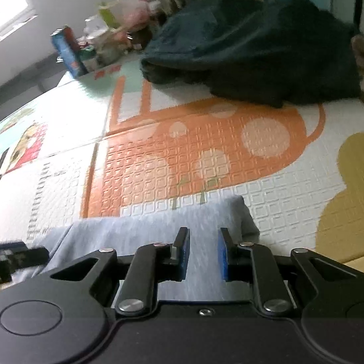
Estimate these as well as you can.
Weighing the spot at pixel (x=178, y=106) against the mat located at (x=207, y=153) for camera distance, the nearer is the mat located at (x=207, y=153).
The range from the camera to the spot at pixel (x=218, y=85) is 39.5 centimeters.
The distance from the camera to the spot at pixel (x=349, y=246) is 23.2 centimeters.
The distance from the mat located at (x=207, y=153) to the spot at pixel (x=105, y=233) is 17.6 centimeters.
